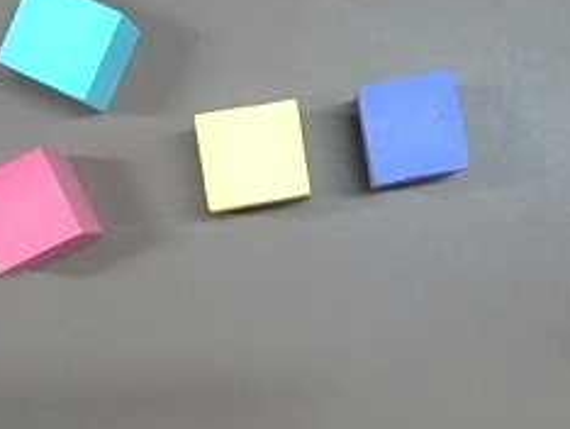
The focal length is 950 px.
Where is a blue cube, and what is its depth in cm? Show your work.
Location: (71, 42)
Endpoints: (15, 17), (124, 67)
Apparent size = √((124 − 15)² + (67 − 17)²) = 120 px
True size ≈ 7.1 cm
Distance from the camera = focal length × true size / apparent size = 950 × 7.1 / 120 = 56.2 cm
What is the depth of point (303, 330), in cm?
63.8
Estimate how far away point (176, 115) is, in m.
0.632
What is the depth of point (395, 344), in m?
0.637
